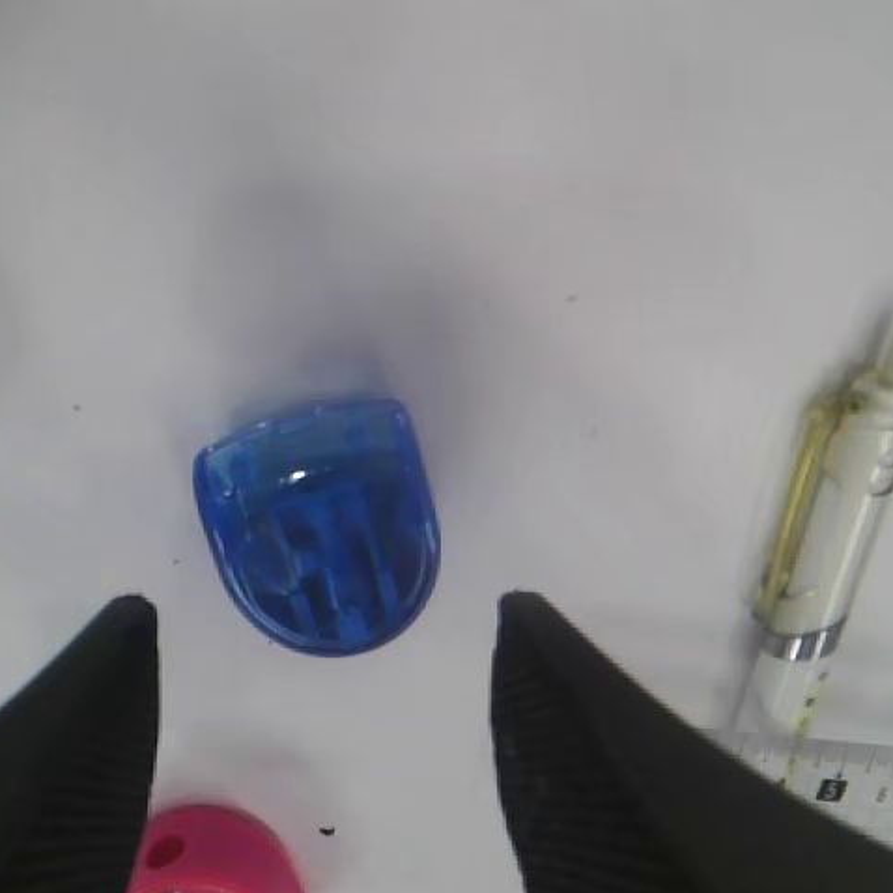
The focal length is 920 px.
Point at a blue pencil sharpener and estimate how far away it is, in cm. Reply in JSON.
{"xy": [316, 509], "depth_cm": 14.3}
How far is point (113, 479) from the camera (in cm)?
15.8
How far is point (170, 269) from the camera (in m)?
0.146
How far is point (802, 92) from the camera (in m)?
0.138
